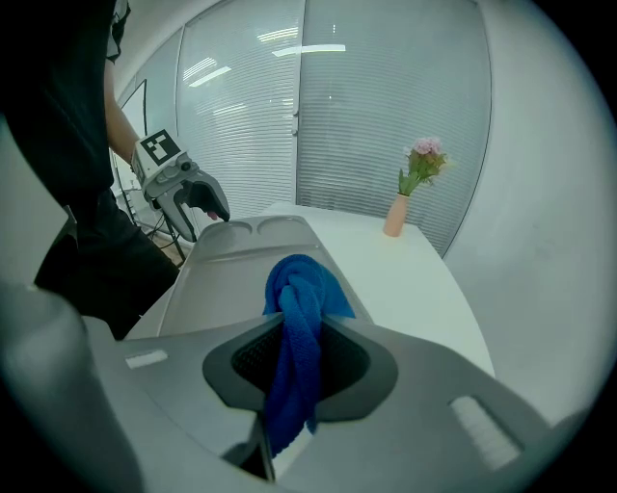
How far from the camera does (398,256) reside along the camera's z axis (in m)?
0.331

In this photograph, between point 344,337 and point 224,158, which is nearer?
point 344,337

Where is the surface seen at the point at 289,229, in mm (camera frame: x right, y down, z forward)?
(-33, -24, 246)

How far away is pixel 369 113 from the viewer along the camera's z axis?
0.515m

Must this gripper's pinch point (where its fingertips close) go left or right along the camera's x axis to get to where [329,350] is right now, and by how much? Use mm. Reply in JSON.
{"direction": "right", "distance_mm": 20}

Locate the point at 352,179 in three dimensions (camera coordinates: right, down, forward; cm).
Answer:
(23.2, -34.3, 72.2)

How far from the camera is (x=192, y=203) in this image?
25.3 centimetres

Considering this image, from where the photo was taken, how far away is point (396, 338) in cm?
5.8

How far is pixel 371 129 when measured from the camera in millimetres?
557

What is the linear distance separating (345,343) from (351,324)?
0.052ft

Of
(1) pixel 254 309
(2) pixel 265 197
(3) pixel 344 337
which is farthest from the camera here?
(2) pixel 265 197

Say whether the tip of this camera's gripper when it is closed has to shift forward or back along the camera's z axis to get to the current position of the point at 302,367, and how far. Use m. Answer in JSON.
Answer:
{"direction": "back", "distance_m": 0.033}

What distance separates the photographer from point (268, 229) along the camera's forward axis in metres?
0.241

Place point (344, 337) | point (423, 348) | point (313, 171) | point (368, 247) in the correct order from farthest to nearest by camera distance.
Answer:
point (313, 171) → point (368, 247) → point (344, 337) → point (423, 348)

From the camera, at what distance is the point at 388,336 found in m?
0.061

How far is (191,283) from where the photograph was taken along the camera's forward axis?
139mm

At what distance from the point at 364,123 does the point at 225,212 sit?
0.734 metres

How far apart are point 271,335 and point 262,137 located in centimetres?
92.6

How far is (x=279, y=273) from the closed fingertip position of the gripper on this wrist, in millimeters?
34

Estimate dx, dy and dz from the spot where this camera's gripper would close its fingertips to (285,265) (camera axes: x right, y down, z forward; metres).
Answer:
(-0.011, -0.036, 0.008)

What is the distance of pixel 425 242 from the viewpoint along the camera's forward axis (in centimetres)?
39.5

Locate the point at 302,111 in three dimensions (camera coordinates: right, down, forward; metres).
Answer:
(-0.033, -0.671, 0.585)

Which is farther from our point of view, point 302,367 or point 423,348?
point 302,367

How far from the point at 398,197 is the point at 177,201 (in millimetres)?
505

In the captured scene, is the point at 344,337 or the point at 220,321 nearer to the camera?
the point at 344,337

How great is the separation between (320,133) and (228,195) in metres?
0.742
